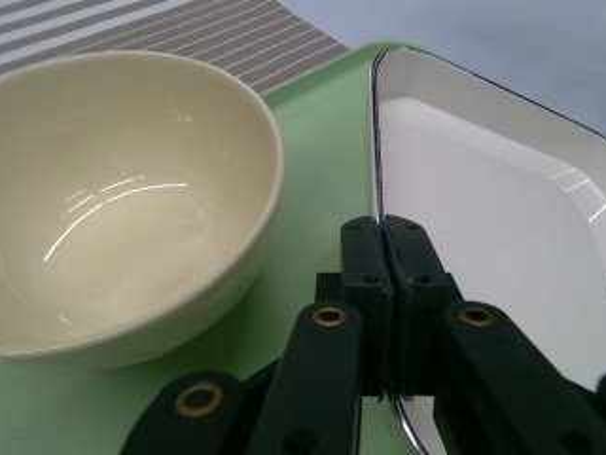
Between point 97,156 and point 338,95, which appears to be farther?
point 338,95

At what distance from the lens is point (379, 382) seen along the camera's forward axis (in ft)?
0.254

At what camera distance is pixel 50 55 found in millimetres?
280

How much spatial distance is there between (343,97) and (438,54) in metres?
0.095

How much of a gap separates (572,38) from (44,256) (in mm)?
389

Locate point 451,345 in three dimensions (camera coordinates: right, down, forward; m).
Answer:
(0.024, 0.019, 0.065)

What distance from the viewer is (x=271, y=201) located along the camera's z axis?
0.127 m

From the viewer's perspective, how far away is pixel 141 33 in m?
0.300

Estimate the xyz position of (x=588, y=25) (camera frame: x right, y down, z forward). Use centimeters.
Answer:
(24.1, -17.1, 32.6)

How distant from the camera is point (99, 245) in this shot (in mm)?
192

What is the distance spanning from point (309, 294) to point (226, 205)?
0.058 meters

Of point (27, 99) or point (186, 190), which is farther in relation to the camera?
point (186, 190)

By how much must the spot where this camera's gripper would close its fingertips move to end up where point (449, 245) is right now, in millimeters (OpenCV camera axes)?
(43, 0, 57)

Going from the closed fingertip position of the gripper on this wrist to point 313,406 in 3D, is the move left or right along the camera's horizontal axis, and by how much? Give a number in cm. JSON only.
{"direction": "left", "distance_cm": 1.8}

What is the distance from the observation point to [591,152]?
0.203 m

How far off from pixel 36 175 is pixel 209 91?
0.078 metres

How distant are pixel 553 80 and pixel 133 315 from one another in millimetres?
305

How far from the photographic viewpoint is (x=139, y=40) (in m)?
0.294

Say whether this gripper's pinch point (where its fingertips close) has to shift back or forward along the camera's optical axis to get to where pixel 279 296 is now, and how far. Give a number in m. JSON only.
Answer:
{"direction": "forward", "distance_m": 0.067}

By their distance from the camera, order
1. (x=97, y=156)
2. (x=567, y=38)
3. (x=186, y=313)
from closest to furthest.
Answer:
(x=186, y=313) → (x=97, y=156) → (x=567, y=38)

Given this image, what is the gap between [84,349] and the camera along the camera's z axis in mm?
103

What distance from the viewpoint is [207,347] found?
0.546ft

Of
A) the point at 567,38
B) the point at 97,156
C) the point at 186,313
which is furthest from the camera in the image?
the point at 567,38

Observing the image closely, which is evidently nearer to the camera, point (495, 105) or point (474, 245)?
point (474, 245)

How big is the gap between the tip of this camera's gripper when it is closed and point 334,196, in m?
0.102

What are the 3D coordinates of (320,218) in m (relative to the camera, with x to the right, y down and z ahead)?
(0.009, -0.004, 0.204)

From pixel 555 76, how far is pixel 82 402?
0.340 meters
